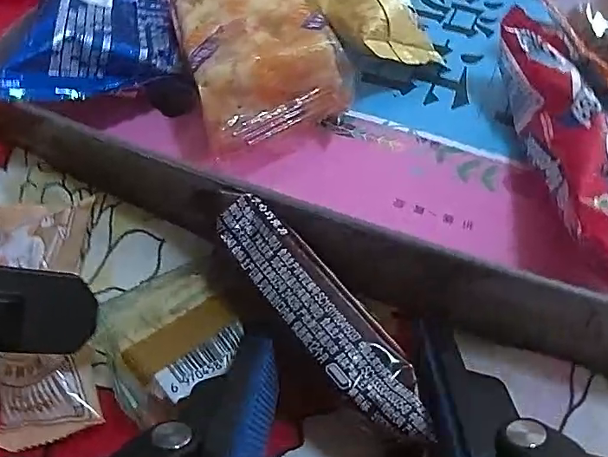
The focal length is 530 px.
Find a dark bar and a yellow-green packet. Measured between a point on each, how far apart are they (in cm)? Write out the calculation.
Dark bar: pixel (323, 310), depth ≈ 10.6 cm
Yellow-green packet: pixel (176, 327), depth ≈ 11.6 cm
Difference in the image plane ≈ 3.5 cm
Depth difference = 11.6 - 10.6 = 1.0 cm
Straight-line distance = √(difference in the image plane² + depth difference²) = √(3.5² + 1.0²) = 3.6 cm
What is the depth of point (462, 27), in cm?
21.2
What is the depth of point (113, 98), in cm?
18.8
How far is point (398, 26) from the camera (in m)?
0.182
